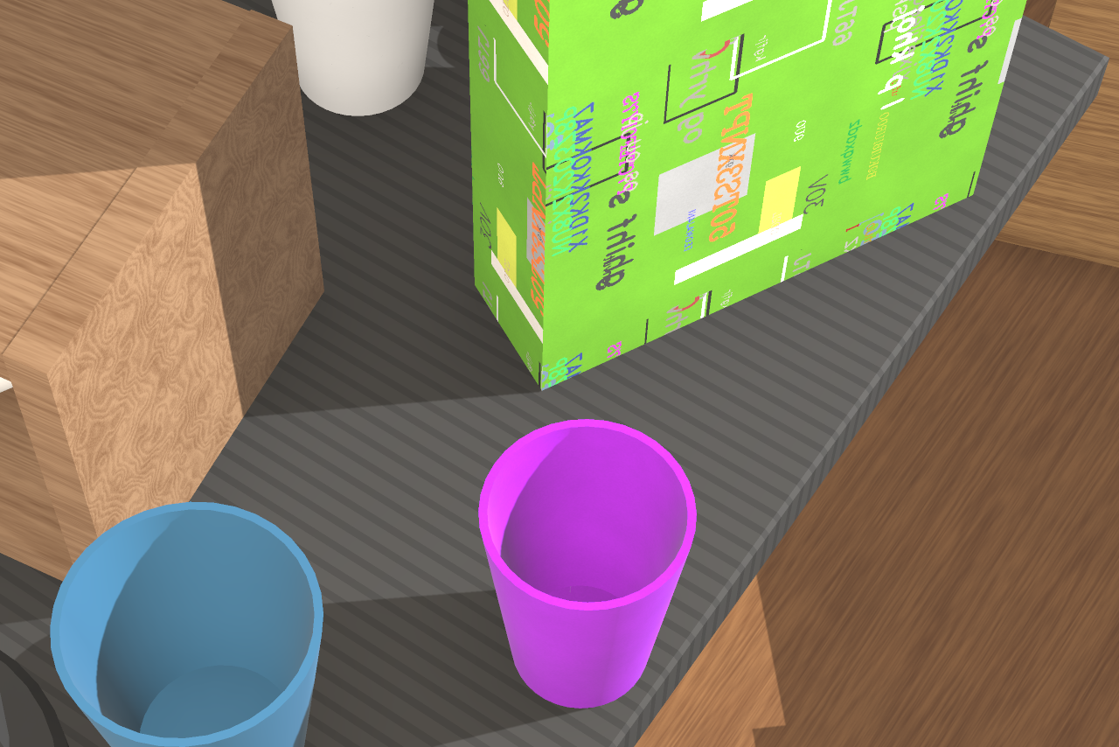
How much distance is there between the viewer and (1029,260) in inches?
78.69

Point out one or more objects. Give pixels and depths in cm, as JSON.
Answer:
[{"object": "cup", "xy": [586, 547], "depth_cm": 87.1}]

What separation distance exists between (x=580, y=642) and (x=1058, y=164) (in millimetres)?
1197

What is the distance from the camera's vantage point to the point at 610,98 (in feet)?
2.64

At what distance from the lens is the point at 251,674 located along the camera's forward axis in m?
0.87

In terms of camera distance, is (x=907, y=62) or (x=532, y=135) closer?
(x=532, y=135)

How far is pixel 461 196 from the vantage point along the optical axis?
993mm

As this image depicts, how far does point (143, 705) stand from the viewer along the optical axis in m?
0.86

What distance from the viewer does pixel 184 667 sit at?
866 millimetres

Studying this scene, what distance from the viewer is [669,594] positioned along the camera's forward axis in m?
0.81

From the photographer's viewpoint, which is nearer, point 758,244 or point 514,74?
point 514,74

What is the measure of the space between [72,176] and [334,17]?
19.0 cm

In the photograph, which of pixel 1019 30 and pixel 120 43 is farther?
pixel 1019 30

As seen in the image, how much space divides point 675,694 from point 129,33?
1.05 meters

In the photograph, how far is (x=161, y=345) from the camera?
0.83 meters

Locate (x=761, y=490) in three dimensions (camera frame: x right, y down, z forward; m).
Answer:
(0.079, 0.046, 0.920)

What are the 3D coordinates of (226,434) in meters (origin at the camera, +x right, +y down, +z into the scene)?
(-0.130, 0.024, 0.923)

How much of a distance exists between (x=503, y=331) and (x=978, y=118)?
21.0 cm
